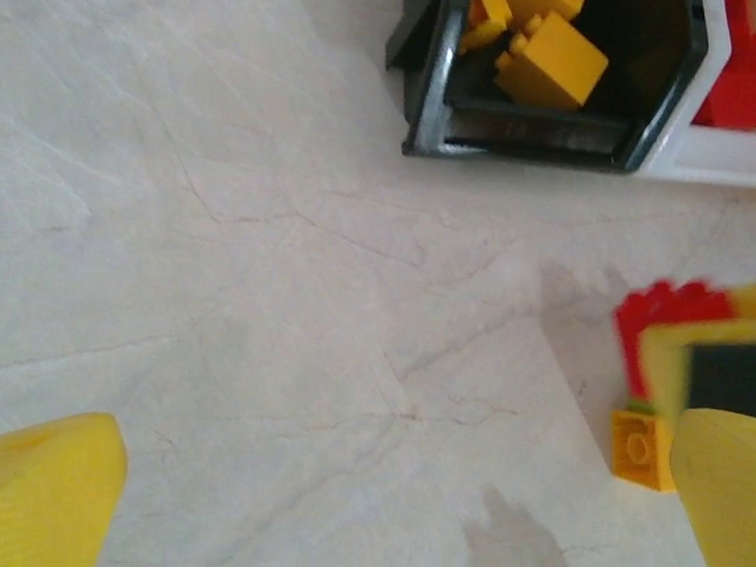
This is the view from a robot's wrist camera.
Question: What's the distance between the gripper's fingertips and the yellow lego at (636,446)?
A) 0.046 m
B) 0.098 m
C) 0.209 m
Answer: C) 0.209 m

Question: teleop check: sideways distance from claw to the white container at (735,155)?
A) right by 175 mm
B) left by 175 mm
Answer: A) right by 175 mm

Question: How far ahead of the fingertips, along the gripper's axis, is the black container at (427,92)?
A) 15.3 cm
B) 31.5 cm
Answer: A) 15.3 cm

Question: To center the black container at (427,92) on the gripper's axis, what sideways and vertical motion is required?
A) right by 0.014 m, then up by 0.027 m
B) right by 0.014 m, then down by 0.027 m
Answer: A) right by 0.014 m, then up by 0.027 m

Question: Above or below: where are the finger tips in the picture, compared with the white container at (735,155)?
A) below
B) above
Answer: A) below

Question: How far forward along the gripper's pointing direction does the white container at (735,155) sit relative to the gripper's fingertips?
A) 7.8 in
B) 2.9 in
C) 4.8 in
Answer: A) 7.8 in

